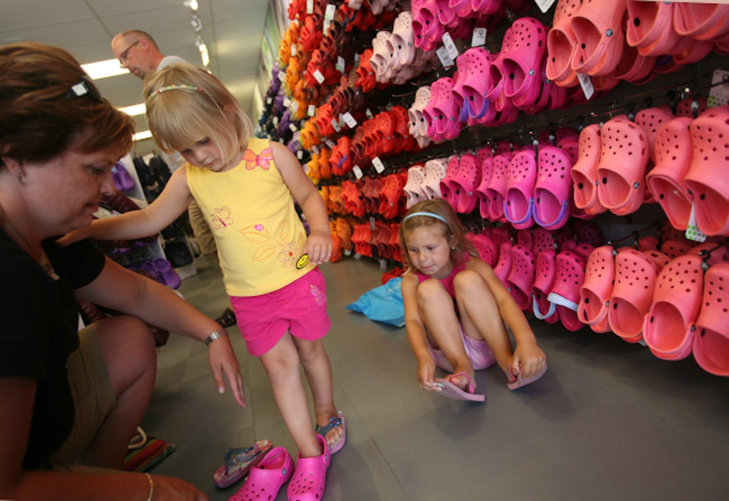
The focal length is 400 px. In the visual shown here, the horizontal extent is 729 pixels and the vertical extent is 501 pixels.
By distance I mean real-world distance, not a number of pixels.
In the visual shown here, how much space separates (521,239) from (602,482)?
1.12m

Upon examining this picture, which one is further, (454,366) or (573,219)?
(573,219)

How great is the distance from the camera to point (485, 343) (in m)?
1.59

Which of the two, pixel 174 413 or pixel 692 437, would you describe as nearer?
pixel 692 437

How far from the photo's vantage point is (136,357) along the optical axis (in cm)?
130

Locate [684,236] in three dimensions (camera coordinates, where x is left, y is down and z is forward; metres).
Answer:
(-1.09, -0.05, 1.37)

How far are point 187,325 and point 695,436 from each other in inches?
58.5

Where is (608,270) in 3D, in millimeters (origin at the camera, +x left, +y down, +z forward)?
(-852, 70, 1406)

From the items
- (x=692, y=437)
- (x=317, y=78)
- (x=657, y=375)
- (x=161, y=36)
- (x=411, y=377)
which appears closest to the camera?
(x=692, y=437)

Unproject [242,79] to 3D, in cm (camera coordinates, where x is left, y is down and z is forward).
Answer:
(290, -408, 963)

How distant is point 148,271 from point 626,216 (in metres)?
3.62

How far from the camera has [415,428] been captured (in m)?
1.40

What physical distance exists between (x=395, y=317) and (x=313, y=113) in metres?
2.74

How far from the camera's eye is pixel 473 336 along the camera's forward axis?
5.23 ft

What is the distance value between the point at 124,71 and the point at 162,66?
5.78 metres

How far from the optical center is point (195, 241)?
920 centimetres

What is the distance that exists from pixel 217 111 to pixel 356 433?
1.18 metres

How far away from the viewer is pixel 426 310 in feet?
5.03

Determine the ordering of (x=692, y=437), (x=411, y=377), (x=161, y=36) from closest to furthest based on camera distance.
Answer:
(x=692, y=437)
(x=411, y=377)
(x=161, y=36)

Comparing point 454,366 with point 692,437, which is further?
point 454,366

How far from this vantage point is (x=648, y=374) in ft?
4.51

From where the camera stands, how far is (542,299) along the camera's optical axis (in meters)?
1.81

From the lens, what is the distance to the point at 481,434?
1.29m
